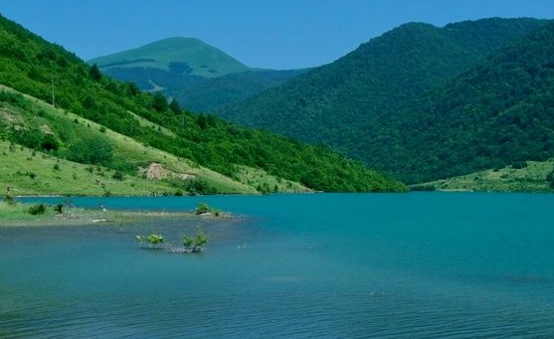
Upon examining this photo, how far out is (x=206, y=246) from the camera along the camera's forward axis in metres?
49.2

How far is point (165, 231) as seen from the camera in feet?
196

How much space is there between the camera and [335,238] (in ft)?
196

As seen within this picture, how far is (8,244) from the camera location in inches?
1828

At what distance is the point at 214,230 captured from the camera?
63037mm

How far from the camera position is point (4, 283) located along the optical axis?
3070 cm

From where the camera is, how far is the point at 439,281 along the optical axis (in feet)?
115

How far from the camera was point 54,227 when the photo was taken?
194 ft
